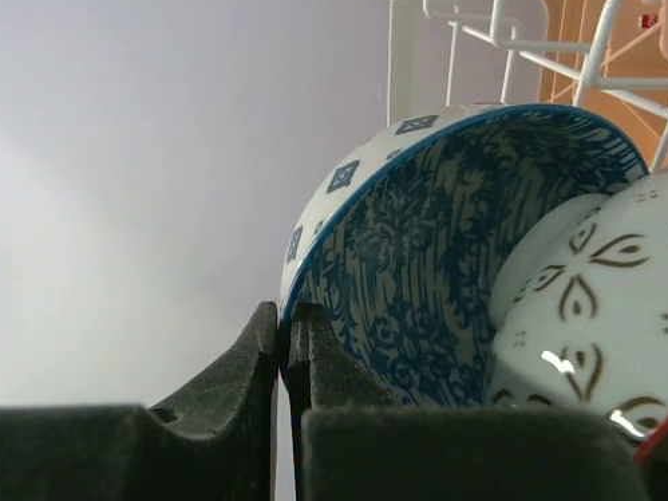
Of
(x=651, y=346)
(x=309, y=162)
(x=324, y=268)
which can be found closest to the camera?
(x=651, y=346)

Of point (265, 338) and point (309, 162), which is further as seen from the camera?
point (309, 162)

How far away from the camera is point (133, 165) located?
0.660 m

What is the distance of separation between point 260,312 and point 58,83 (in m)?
0.676

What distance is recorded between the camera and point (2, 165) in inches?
27.73

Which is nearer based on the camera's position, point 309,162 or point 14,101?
point 309,162

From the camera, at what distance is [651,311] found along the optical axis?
8.5 centimetres

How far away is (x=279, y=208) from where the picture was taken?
626 millimetres

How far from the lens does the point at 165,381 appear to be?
2.284 ft

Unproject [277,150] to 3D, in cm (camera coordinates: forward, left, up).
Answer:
(61.5, 6.6, 11.7)

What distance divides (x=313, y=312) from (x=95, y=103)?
641mm

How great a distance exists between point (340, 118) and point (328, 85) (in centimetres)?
4.0

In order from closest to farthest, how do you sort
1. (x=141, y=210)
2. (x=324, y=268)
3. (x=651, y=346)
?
1. (x=651, y=346)
2. (x=324, y=268)
3. (x=141, y=210)

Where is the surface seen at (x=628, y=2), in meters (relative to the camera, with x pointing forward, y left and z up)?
(0.310, -0.172, 0.145)

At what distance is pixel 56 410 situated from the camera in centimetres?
3.4

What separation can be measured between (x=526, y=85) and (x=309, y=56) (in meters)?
0.235

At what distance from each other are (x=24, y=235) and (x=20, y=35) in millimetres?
265

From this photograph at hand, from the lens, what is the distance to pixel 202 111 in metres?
0.628

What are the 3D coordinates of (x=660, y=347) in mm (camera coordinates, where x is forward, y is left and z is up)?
(81, -50, -15)

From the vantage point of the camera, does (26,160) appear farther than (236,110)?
Yes

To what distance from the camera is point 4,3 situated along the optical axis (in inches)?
26.19

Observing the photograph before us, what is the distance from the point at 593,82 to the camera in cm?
14.0

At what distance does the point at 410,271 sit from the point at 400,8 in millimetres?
136
